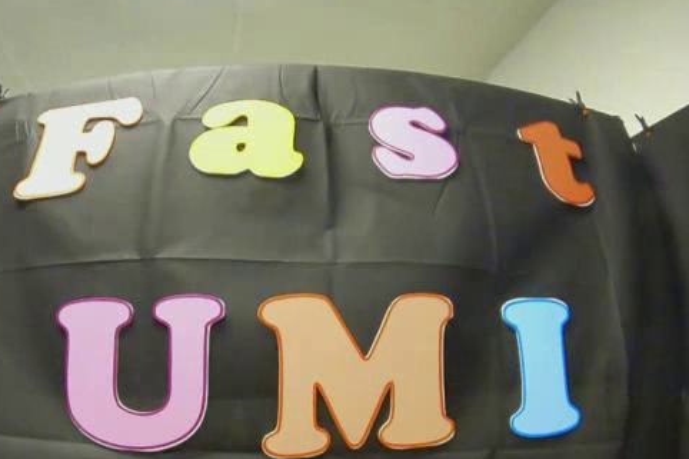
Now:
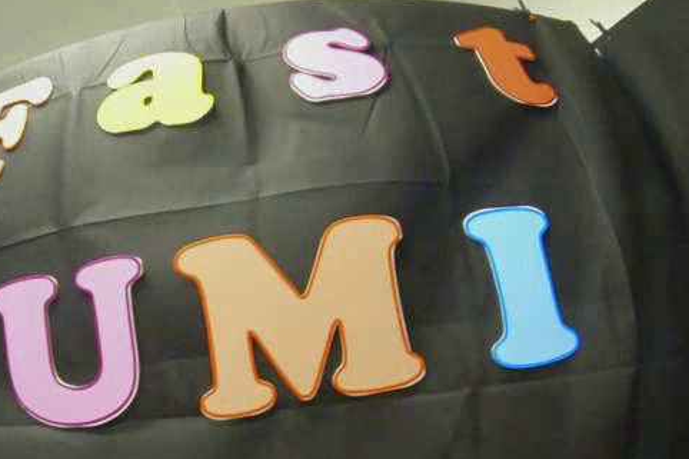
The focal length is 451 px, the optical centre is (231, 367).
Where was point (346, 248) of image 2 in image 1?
[407, 320]
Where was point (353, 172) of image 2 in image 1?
[420, 251]
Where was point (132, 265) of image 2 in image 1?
[214, 306]
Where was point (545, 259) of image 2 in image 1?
[562, 346]
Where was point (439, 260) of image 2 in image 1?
[478, 339]
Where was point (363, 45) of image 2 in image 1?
[440, 128]
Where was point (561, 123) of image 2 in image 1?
[593, 222]
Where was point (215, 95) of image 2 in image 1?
[304, 154]
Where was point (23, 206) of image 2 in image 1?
[104, 227]
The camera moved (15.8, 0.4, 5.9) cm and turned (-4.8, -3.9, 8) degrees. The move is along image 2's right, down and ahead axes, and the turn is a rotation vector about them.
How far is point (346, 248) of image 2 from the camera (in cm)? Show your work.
In image 1: (407, 320)
Lens distortion: too large to triangulate
Estimated depth ≈ 64.2 cm
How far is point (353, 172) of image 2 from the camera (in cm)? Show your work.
In image 1: (420, 251)
Lens distortion: too large to triangulate
Estimated depth ≈ 65.0 cm
